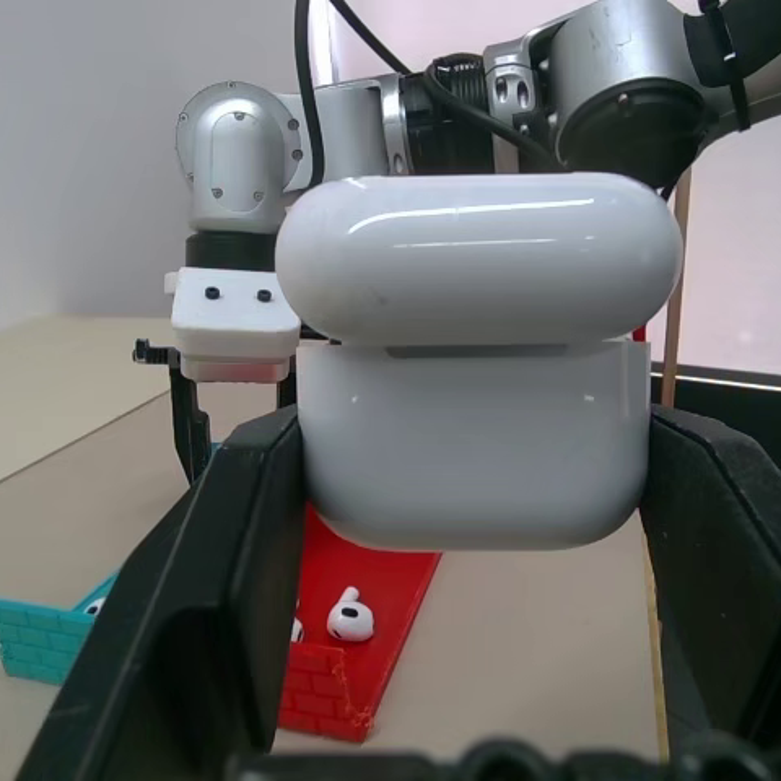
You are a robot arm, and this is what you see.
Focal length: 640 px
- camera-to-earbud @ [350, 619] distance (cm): 23
